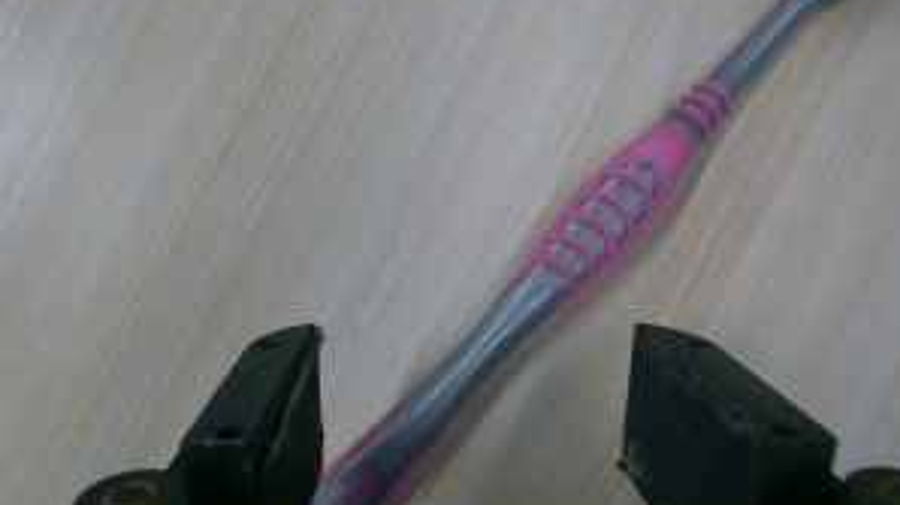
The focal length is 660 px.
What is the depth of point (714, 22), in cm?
12.7
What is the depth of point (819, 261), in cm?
11.8
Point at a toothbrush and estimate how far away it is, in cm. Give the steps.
Position in the image: (602, 222)
Opposite edges: (544, 236), (591, 279)
Span in the image = √((591 - 544)² + (279 - 236)²) = 64 px
Real span ≈ 1.2 cm
Distance from the camera = focal length · real span / span in the image = 660 · 1.2 / 64 = 12.4 cm
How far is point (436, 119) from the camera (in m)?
0.14
